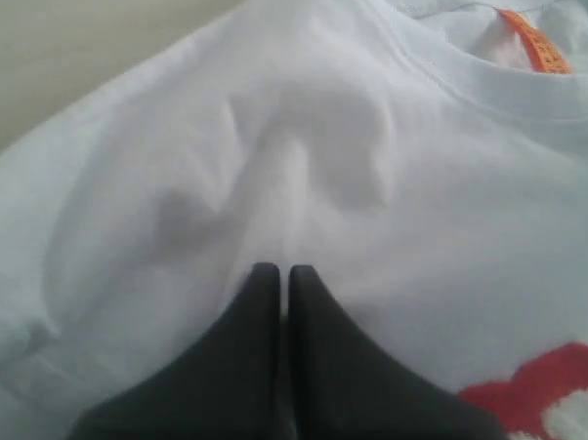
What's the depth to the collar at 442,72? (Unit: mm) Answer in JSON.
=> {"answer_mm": 173}
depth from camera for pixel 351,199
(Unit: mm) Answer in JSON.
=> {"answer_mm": 143}
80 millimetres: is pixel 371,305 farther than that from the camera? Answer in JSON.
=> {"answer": true}
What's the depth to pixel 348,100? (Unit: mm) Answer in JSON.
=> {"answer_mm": 152}
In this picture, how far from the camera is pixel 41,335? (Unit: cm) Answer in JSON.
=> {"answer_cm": 10.6}
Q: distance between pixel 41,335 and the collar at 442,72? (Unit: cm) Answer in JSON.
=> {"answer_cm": 14.9}
